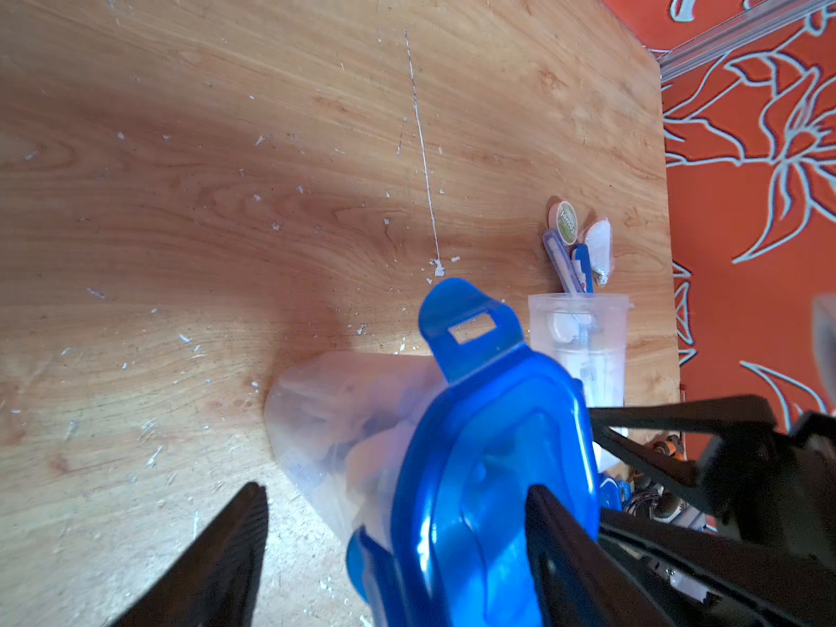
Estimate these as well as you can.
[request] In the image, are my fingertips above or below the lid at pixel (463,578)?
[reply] Above.
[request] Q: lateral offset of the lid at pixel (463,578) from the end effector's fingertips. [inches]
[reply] Right: 0.6 in.
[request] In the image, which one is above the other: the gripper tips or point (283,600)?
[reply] The gripper tips.
